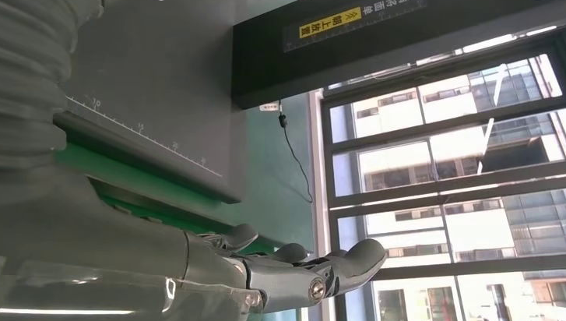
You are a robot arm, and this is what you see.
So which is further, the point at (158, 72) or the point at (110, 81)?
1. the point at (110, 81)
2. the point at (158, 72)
2.
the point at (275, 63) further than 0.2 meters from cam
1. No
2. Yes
2.
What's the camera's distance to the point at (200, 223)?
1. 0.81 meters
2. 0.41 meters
2.
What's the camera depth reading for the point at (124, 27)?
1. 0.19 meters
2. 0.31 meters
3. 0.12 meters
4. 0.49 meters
2.
